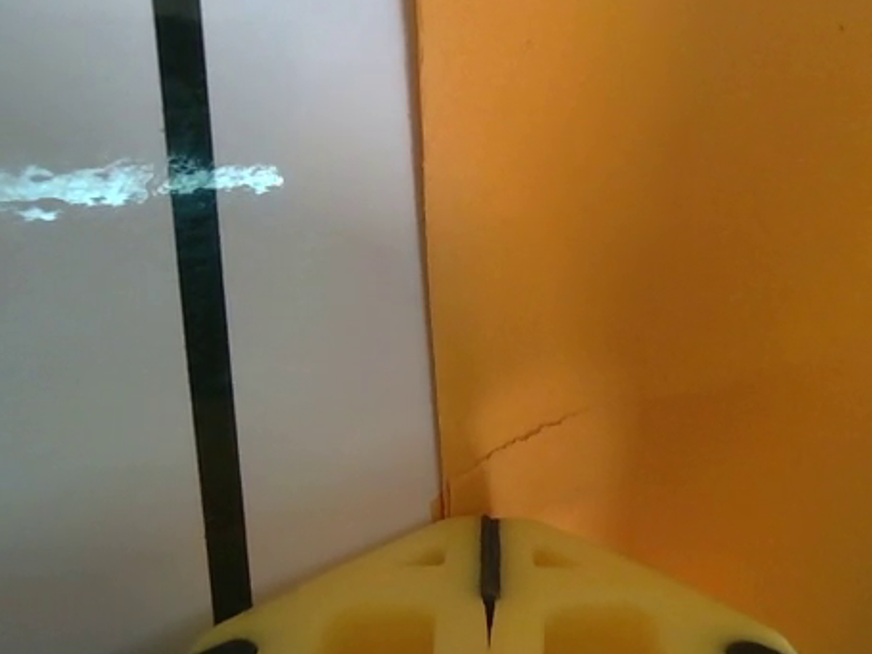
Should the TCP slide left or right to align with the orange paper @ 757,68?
Right

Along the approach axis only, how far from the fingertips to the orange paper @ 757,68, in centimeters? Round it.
3 centimeters

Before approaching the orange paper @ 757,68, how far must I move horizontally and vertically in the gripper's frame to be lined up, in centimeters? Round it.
3 centimeters right, then 5 centimeters up

